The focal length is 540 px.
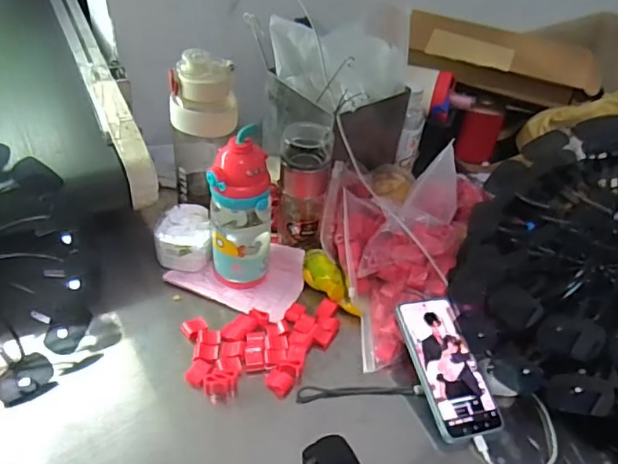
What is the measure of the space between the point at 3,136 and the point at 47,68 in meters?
0.15

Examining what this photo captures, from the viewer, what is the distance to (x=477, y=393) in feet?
1.97

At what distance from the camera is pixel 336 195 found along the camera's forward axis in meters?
0.70

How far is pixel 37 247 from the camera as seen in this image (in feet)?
2.17

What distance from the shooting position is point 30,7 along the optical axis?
866mm

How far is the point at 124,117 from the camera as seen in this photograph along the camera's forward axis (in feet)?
2.44

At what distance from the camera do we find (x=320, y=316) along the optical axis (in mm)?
687

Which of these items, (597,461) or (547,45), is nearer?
(597,461)

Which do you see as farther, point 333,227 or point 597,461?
point 333,227

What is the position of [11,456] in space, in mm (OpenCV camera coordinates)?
(-297, 224, 540)

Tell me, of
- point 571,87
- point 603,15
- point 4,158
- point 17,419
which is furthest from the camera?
point 603,15

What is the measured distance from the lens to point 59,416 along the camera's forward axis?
0.58m

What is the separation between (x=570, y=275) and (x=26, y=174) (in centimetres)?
65.2

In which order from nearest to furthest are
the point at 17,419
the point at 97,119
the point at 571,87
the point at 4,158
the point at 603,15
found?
the point at 17,419
the point at 4,158
the point at 97,119
the point at 571,87
the point at 603,15

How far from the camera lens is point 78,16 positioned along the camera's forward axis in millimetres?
875

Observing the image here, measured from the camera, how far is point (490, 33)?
3.006ft

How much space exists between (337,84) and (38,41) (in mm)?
469

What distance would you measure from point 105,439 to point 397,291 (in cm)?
37.0

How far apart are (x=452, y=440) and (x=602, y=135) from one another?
1.416 ft

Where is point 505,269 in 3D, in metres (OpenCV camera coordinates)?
(0.240, 0.046, 0.661)

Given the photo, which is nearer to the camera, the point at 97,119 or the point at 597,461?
the point at 597,461

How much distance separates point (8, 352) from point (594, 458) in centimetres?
64.5

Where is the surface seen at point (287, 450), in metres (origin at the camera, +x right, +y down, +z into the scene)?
(-0.024, 0.239, 0.591)
